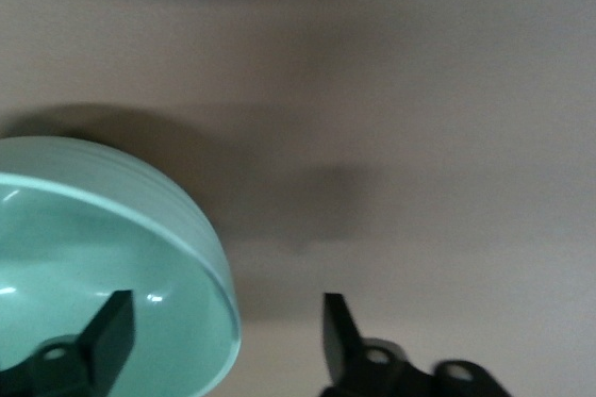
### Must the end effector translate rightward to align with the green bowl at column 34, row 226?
no

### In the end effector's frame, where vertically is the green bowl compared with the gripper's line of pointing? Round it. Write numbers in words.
three centimetres up

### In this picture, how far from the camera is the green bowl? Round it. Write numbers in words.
eighteen centimetres

